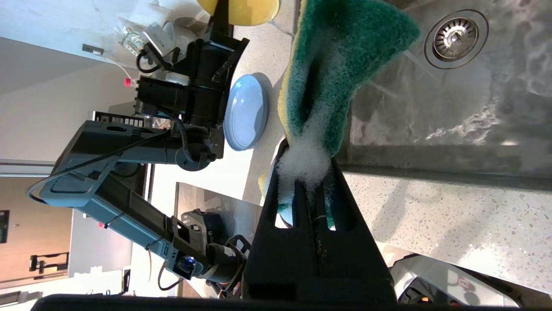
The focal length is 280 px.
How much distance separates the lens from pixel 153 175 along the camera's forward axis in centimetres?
144.9

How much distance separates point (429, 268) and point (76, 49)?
1844 mm

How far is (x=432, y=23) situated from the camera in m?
0.59

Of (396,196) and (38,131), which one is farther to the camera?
(38,131)

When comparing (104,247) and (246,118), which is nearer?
(246,118)

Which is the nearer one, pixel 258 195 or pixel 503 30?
pixel 503 30

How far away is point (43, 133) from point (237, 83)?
4.175 feet

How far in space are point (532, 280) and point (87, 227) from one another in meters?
1.89

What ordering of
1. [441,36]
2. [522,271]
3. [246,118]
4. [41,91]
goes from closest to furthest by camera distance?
[522,271], [441,36], [246,118], [41,91]

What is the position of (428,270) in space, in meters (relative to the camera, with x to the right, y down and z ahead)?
(0.518, 0.390, 0.942)

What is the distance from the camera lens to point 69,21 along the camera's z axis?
113.8 cm

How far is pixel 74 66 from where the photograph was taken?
147.0 centimetres

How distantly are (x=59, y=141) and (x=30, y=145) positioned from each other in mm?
120

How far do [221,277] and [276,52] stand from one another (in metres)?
0.56

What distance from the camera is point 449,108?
21.82 inches

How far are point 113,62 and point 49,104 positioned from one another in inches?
15.01

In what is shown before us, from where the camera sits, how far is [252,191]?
2.345 ft

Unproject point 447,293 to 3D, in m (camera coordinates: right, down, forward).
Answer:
(0.549, 0.440, 0.885)

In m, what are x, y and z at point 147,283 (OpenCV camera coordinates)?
(-0.692, 0.686, 1.496)

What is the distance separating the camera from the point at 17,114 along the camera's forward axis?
1365 mm

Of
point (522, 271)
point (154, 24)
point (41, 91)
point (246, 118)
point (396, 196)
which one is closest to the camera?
point (522, 271)

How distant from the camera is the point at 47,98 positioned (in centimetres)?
142.4

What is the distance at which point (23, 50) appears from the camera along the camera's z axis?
1347mm
